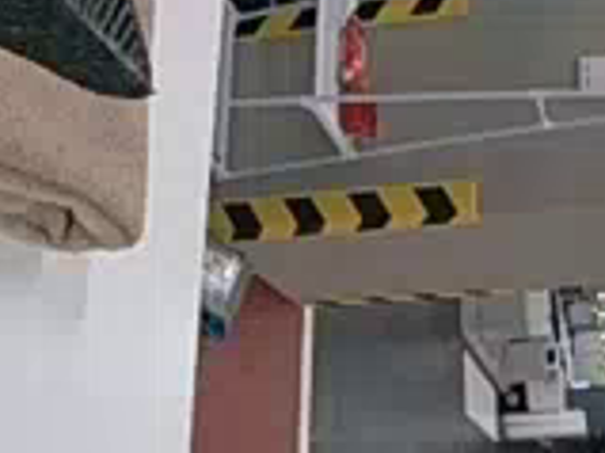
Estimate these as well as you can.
Compare the depth of point 572,127 and point 504,363; which is closer to the camera? -> point 572,127
Compare the depth of point 511,359 and point 310,306; which is closer to the camera? -> point 310,306
Compare the depth of point 568,264 and point 100,272; which is closer to the camera? -> point 100,272
What's the z-distance of point 39,142 from the camera? -> 0.40 meters
Calculate the distance from point 572,127 to point 511,359. -> 6.75 meters
How long would a straight line from point 100,272 to point 504,363 be? -> 8.32 meters
Please compute the straight-line distance between point 310,306 and point 39,142. -> 3.04 meters
